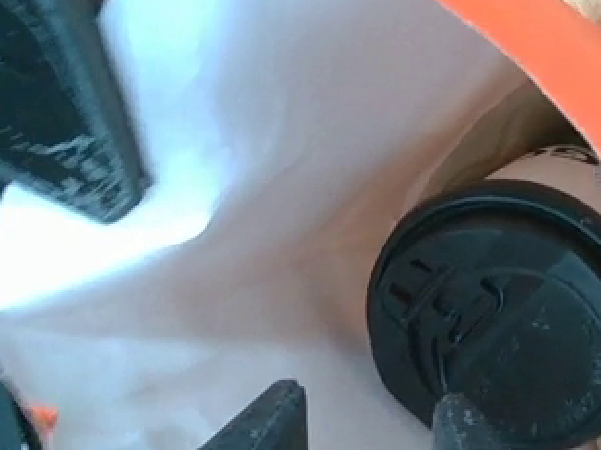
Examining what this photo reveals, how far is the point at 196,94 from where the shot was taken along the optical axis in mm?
155

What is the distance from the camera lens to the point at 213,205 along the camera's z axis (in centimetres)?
17.3

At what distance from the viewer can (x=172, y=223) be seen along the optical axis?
0.568 ft

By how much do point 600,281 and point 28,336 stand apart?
0.447ft

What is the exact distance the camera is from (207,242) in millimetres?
184

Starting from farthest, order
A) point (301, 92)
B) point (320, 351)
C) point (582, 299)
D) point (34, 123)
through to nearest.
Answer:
point (320, 351) > point (582, 299) > point (301, 92) > point (34, 123)

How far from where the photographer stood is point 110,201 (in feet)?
0.529

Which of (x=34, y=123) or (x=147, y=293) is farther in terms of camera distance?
(x=147, y=293)

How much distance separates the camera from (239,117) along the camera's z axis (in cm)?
16.4

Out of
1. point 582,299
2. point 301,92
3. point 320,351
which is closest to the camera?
point 301,92

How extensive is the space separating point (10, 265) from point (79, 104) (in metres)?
0.042

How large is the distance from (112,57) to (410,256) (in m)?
0.108

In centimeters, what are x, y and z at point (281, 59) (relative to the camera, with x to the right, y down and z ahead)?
(-0.3, -3.0, 15.9)

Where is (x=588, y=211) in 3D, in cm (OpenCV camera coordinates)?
(7.6, -0.4, 21.6)

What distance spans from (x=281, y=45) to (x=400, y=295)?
3.84 inches

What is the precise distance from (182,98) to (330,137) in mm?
46

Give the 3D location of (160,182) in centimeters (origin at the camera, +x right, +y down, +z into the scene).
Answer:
(-2.6, -0.8, 16.6)

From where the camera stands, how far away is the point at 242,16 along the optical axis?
0.146 meters

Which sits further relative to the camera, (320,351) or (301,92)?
(320,351)

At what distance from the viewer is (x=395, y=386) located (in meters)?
0.239

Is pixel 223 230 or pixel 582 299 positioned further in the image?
pixel 582 299

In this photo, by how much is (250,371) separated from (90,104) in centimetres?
9.7

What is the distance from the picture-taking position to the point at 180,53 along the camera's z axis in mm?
148
